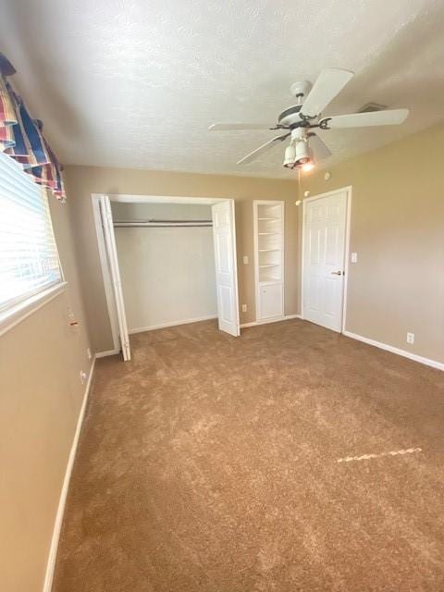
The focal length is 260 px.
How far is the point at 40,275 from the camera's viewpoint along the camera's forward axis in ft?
6.00

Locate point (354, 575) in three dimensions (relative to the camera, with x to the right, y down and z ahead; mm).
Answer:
(568, 1198, 1094)

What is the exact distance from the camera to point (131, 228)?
4168 millimetres

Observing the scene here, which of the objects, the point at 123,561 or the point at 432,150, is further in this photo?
the point at 432,150

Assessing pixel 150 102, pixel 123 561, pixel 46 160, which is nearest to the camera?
pixel 123 561

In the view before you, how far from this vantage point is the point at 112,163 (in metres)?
3.13

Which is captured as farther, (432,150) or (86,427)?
(432,150)

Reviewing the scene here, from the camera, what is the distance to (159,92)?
1774 millimetres

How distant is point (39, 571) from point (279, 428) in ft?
5.01

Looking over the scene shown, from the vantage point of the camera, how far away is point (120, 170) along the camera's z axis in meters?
3.31

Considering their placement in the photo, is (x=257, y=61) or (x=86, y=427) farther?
(x=86, y=427)

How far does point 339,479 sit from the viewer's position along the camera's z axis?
1.54m

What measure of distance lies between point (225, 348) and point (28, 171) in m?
2.80

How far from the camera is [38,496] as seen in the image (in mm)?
1163

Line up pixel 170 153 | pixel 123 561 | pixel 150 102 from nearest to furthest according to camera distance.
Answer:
1. pixel 123 561
2. pixel 150 102
3. pixel 170 153

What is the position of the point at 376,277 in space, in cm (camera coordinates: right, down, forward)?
(199, -23, 329)

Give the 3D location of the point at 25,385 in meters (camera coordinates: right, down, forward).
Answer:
(-0.93, 0.42, 1.20)

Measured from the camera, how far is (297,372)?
2.83 meters

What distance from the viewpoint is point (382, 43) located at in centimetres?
144

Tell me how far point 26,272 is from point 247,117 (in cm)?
207

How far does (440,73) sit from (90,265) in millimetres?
3752

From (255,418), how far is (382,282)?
2385mm

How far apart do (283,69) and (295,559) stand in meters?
2.65
